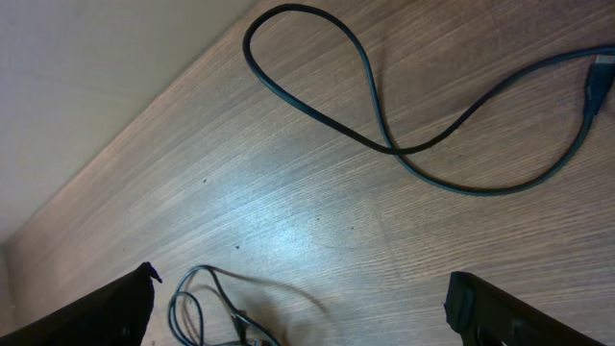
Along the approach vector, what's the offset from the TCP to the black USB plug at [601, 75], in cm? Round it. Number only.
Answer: 18
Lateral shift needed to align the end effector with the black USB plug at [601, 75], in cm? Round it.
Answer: right: 23
